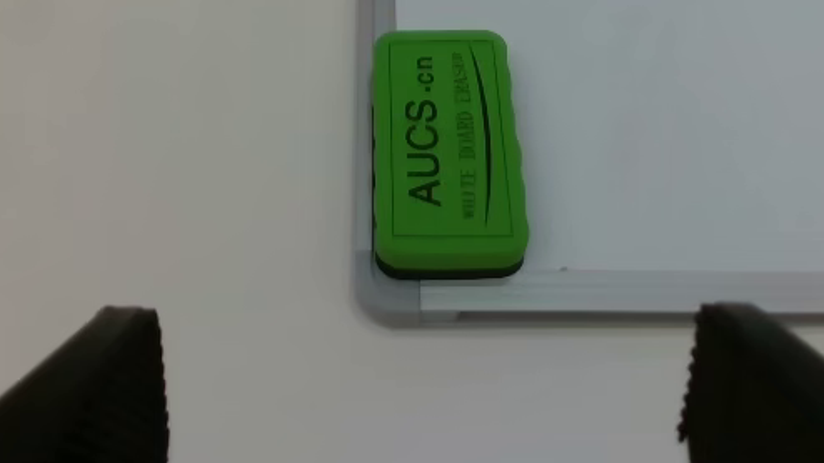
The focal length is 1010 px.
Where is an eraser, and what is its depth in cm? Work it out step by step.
Pixel: (446, 154)
Endpoints: (372, 154), (519, 154)
Span in pixels = 519 - 372 = 147 px
Physical span ≈ 5.5 cm
Distance = focal length · physical span / span in pixels = 1010 · 5.5 / 147 = 37.8 cm
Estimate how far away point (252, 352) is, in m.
0.35
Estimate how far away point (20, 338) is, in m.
0.35
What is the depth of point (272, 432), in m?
0.34
